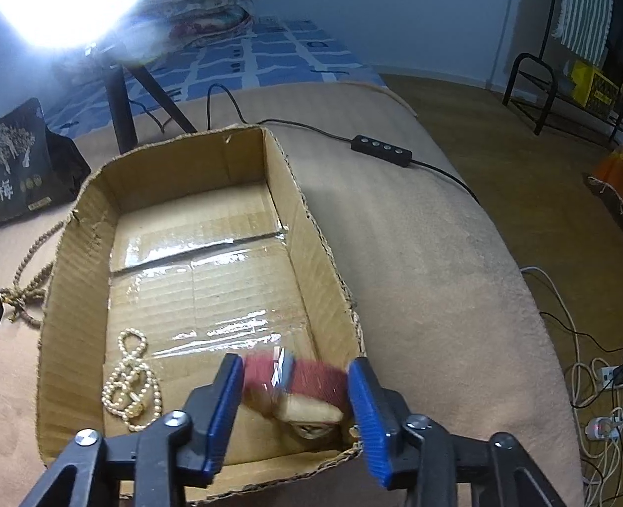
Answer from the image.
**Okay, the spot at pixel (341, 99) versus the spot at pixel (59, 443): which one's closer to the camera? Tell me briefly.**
The spot at pixel (59, 443).

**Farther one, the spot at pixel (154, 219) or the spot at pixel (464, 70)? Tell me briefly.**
The spot at pixel (464, 70) is further.

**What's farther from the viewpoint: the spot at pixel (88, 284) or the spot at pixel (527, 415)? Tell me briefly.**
the spot at pixel (88, 284)

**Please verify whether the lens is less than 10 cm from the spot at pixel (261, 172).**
No

